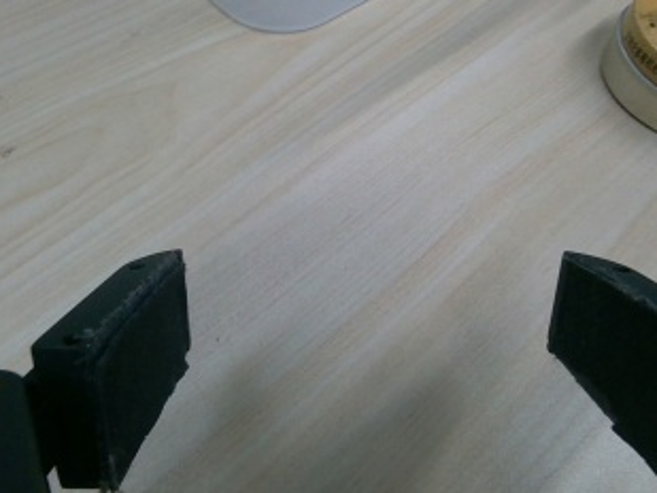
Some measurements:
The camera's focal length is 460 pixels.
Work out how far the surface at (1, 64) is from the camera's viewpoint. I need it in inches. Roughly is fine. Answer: That's 7 inches.
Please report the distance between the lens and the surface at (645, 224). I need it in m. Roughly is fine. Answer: It's 0.15 meters away.
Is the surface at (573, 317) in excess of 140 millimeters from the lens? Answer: no
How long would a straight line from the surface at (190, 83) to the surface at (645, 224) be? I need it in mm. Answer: Roughly 166 millimeters.
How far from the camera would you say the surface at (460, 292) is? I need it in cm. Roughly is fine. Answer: Close to 14 centimeters.
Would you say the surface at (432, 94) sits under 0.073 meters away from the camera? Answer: no
